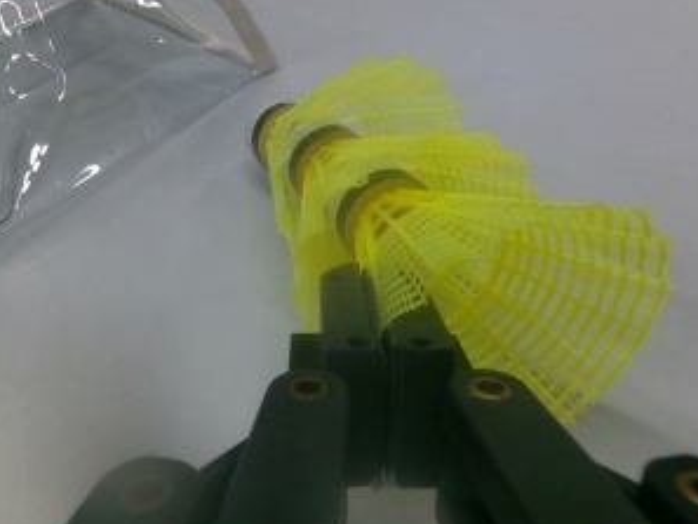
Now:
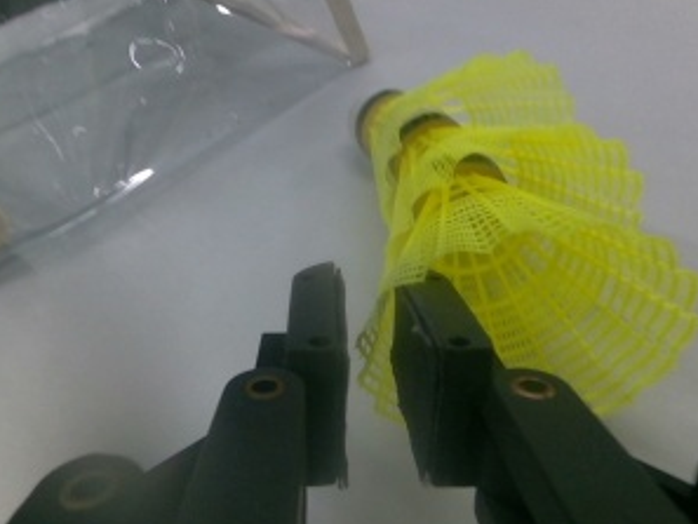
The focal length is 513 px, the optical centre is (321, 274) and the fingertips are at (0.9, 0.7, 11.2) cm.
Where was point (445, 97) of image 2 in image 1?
[338, 108]
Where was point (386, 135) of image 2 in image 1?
[284, 150]
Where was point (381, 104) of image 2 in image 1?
[276, 118]
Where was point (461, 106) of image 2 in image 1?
[356, 117]
